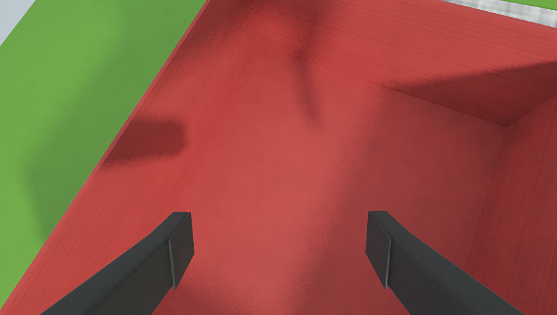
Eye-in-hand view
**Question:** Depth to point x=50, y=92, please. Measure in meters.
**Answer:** 0.265 m

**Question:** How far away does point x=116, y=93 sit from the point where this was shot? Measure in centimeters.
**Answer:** 25.5 cm

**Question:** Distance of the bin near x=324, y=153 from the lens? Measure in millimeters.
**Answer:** 208 mm

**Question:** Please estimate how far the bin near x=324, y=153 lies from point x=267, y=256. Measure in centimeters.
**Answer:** 8.2 cm

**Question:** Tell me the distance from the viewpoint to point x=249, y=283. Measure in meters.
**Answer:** 0.187 m

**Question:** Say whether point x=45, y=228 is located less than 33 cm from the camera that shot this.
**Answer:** yes

